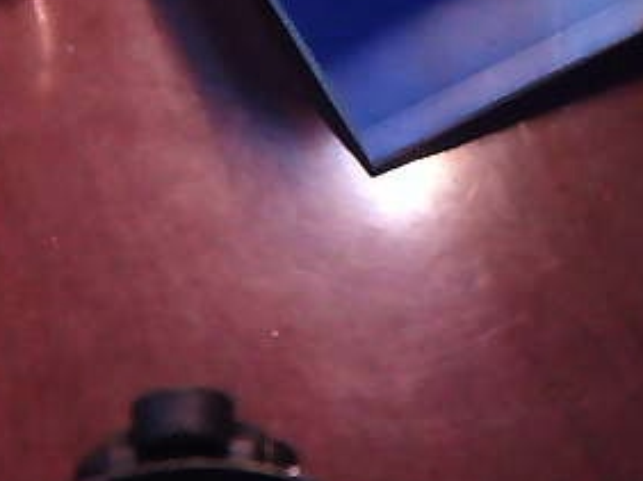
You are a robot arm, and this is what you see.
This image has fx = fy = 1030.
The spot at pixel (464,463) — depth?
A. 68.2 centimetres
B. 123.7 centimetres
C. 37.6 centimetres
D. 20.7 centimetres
D.
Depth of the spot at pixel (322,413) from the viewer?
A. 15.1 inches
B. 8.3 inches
B.
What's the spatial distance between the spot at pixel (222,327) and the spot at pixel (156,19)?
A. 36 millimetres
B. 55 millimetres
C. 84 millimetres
C.
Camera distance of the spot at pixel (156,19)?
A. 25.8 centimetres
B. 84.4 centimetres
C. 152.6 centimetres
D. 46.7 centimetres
A.
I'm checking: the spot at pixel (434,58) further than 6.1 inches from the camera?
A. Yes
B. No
A.
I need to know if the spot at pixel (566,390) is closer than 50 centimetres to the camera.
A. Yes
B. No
A.
